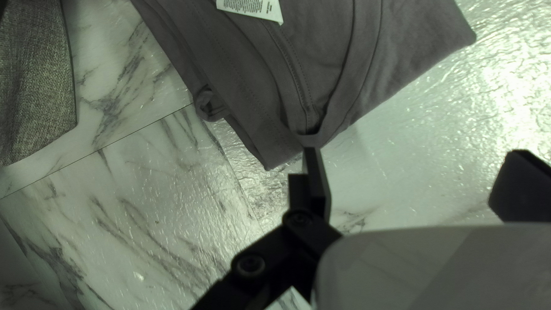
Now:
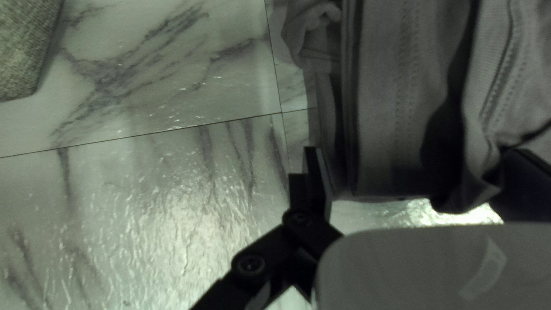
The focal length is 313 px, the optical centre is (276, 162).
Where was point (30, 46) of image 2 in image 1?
[66, 102]
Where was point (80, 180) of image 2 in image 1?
[113, 164]
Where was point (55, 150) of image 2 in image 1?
[96, 151]
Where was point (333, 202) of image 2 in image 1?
[241, 142]
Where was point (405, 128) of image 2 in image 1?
[250, 94]
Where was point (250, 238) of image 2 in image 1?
[205, 173]
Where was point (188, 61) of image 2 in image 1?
[143, 85]
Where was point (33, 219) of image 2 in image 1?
[99, 190]
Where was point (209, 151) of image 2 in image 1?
[169, 131]
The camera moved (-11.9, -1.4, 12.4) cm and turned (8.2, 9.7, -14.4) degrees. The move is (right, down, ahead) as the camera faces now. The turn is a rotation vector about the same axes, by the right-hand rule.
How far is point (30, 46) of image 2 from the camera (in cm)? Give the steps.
Match in image 1: (66, 102)
Lens distortion: small
Corrected for the turn = (66, 102) rotated by (-8.2, -9.7, 14.4) degrees = (7, 80)
Disparity in y = 80 − 46 = 34 px
Pixels from centre = 80 − 162 = -82 px
Depth = (focal length × move down − pixels from centre × move ahead) ÷ disparity = (313 × (-1.4) − (-82) × 12.4) ÷ 34 = (-438.2 − (-1016.8)) ÷ 34 = 578.6 ÷ 34 = 17.0 cm
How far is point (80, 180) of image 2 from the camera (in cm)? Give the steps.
Match in image 1: (113, 164)
Lens distortion: small
Corrected for the turn = (113, 164) rotated by (-8.2, -9.7, 14.4) degrees = (38, 159)
Disparity in x = 38 − 80 = -42 px
Pixels from centre = 38 − 276 = -238 px
Depth = (focal length × move right − pixels from centre × move ahead) ÷ disparity = (313 × (-11.9) − (-238) × 12.4) ÷ (-42) = (-3724.7 − (-2951.2)) ÷ (-42) = -773.5 ÷ (-42) = 18.4 cm
